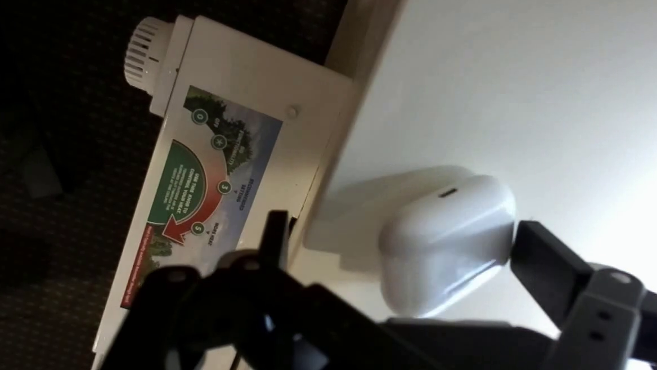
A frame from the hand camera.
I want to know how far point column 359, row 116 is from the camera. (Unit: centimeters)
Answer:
I'd estimate 15.8 cm.
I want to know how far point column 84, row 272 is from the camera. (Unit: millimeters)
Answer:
Estimated at 1011 mm.
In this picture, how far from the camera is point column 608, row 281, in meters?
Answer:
About 0.114 m.
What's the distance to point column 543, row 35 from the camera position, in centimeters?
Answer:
Its depth is about 15.7 cm.
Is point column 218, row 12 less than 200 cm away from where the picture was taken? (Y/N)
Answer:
Y
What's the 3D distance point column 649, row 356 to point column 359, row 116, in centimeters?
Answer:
approx 11.5 cm
